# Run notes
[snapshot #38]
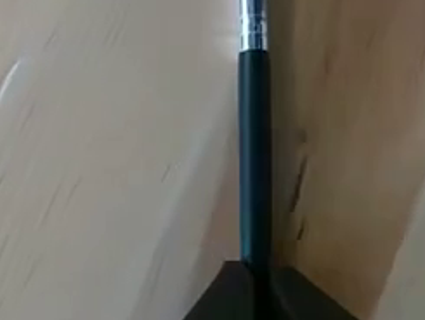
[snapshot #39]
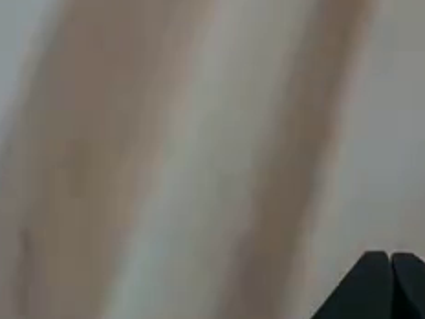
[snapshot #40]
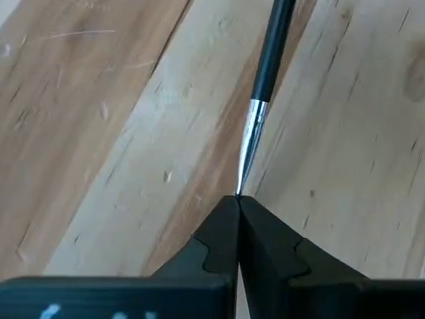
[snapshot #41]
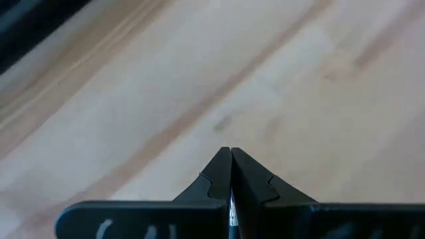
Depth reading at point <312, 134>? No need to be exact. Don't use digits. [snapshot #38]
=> eleven centimetres
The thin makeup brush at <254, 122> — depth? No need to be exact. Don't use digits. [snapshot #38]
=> ten centimetres
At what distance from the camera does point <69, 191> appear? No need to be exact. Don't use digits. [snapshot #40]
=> ten centimetres
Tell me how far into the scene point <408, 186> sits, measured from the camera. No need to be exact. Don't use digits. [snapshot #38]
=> ten centimetres
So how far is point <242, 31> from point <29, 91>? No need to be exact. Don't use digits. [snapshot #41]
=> thirteen centimetres
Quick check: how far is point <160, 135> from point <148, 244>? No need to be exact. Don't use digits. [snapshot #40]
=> four centimetres
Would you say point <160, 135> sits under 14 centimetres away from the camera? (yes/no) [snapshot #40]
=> yes
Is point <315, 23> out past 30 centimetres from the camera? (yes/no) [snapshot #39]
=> no
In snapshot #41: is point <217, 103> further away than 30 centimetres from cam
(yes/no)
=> no
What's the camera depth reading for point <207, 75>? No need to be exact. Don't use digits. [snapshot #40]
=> twelve centimetres
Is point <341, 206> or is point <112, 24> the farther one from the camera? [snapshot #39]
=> point <112, 24>
